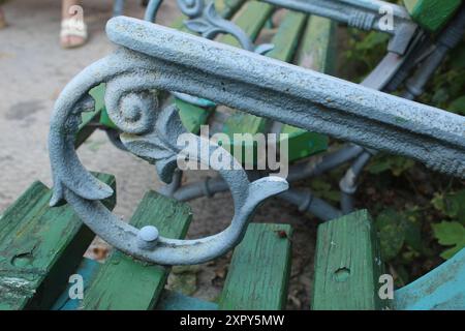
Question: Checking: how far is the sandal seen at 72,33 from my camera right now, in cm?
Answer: 426.6 cm

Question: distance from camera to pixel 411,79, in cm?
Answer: 268.4 cm

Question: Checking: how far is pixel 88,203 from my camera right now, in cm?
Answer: 204.7 cm

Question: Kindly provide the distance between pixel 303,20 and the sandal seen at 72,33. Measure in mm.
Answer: 1471 mm

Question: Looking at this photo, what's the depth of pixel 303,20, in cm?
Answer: 313.1 cm

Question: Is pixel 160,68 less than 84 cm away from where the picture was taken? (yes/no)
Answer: no

